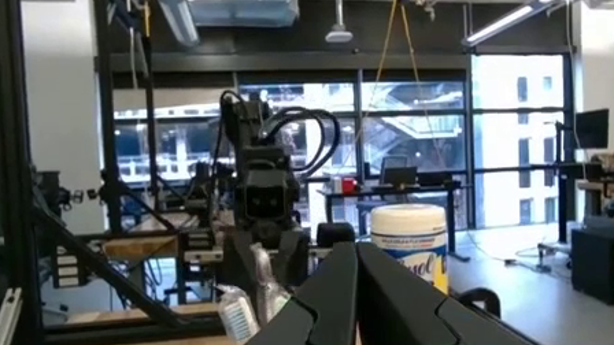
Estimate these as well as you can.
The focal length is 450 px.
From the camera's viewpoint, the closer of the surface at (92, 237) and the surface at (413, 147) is the surface at (92, 237).
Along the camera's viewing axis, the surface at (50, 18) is 3.59m out.
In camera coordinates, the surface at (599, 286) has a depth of 2.97m.
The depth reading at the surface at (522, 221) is 5.08m.
